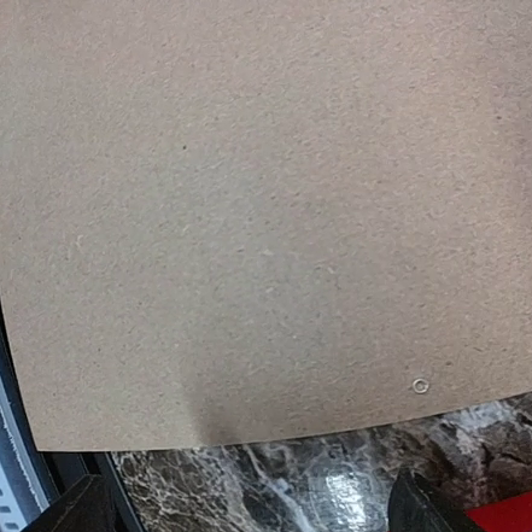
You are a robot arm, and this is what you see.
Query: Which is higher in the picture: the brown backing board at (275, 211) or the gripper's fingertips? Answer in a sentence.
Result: The brown backing board at (275, 211) is higher in the picture.
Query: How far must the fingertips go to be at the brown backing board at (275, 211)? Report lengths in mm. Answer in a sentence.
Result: That's about 77mm.
